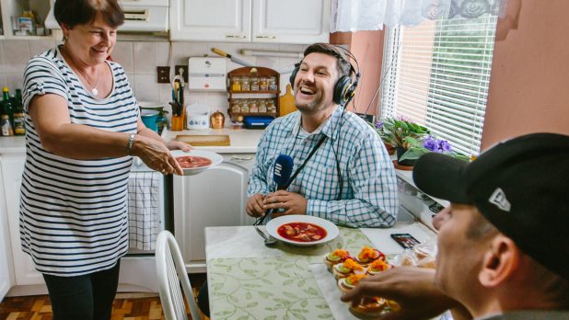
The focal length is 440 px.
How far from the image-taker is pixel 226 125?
3190 mm

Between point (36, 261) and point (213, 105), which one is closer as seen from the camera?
point (36, 261)

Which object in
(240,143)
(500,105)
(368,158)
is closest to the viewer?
(500,105)

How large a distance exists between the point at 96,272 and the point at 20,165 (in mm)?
1094

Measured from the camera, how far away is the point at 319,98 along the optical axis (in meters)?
1.79

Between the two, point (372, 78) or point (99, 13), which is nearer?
point (99, 13)

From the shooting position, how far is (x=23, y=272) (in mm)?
2600

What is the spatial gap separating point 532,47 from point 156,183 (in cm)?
197

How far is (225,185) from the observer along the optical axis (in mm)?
2672

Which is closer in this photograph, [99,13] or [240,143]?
[99,13]

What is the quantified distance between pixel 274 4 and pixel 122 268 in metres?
1.83

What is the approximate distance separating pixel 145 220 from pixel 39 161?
107 cm

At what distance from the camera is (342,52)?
6.64 feet

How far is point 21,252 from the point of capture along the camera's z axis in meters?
2.55

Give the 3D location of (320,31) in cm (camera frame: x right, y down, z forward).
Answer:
(24, -85, 282)

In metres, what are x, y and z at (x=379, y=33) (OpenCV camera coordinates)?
(0.61, -0.80, 2.70)

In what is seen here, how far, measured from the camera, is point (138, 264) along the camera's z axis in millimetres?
2622

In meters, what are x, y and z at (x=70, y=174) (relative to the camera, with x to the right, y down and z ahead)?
(-0.70, 0.04, 1.50)

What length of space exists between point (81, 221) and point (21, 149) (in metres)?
1.14

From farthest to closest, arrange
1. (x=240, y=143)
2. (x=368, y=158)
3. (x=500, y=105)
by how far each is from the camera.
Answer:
(x=240, y=143) → (x=368, y=158) → (x=500, y=105)

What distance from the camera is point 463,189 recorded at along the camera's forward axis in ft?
1.83

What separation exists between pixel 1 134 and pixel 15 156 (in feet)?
1.12

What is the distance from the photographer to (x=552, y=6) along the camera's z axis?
1.09 metres
